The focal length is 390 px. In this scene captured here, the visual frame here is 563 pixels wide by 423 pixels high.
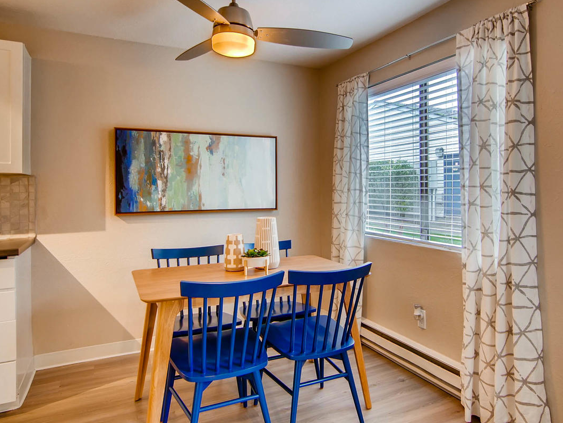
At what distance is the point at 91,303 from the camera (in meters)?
3.22

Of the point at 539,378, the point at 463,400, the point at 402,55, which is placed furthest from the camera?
the point at 402,55

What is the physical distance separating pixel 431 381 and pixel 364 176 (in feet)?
5.29

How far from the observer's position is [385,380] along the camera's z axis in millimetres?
2707

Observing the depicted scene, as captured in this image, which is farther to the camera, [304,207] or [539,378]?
[304,207]

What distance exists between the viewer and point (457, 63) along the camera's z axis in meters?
2.27

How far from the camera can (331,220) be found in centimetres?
385

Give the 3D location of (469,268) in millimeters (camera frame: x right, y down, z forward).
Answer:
(1096, 328, 2217)

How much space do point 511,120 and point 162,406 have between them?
2317 millimetres

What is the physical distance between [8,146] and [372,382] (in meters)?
2.88

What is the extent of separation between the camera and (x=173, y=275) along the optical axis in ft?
7.51

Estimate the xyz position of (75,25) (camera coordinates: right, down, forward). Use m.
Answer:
(-1.51, -1.37, 2.92)

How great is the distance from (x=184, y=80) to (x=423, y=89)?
199cm

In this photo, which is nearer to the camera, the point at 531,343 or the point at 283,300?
the point at 531,343

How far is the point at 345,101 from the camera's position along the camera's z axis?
341 cm

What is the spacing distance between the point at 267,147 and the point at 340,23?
4.31 feet

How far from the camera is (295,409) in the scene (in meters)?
2.08

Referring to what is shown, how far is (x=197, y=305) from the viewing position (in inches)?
75.4

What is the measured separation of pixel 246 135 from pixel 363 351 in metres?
2.14

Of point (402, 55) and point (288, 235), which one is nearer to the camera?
point (402, 55)

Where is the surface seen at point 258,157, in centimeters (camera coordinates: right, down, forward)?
(-21, -51, 367)

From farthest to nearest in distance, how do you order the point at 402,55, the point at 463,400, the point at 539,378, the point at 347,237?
the point at 347,237
the point at 402,55
the point at 463,400
the point at 539,378

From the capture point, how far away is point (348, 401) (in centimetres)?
247
